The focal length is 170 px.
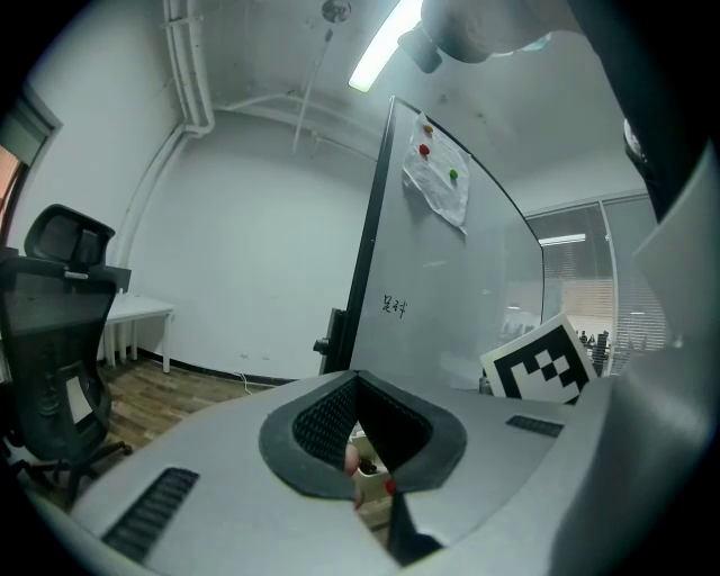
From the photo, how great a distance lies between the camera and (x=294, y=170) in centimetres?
185.0

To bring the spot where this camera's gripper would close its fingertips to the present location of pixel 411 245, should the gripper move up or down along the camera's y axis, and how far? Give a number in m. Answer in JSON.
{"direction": "up", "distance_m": 0.132}

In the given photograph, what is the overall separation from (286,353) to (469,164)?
2.235m

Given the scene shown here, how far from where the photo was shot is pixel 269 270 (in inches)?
70.19

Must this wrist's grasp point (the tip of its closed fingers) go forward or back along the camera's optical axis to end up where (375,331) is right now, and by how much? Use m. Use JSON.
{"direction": "forward", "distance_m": 0.154}

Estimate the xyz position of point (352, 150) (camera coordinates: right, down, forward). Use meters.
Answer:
(-0.093, -2.110, 2.152)

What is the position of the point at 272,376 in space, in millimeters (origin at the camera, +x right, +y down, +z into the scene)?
(-1042, 1060, 1801)

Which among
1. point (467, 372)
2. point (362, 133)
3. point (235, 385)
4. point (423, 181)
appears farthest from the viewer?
point (362, 133)

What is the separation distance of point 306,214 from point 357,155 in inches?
51.87

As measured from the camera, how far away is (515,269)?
0.512 meters

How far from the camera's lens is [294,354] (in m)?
1.911

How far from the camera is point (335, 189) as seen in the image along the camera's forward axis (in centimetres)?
209.4

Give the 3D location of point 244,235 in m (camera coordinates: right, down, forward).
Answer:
(-1.276, -0.599, 1.648)

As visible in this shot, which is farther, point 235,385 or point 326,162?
point 326,162

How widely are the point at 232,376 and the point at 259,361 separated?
394 mm

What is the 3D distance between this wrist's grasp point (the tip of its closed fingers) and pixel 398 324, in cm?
18.2

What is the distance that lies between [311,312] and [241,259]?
100.5 cm

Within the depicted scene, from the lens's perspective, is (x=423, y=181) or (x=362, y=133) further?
(x=362, y=133)

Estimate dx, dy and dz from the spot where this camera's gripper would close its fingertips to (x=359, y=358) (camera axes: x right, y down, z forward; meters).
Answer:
(-0.007, 0.054, 0.143)

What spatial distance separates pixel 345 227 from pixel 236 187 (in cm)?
144.7

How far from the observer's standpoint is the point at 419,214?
0.303 meters

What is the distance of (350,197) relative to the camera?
2182 mm

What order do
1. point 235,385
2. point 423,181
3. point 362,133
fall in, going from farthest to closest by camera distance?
point 362,133 > point 235,385 > point 423,181

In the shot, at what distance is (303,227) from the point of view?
76.05 inches

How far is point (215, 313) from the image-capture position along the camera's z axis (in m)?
1.532

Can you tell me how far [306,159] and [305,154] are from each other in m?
0.079

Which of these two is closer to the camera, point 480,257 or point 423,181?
point 423,181
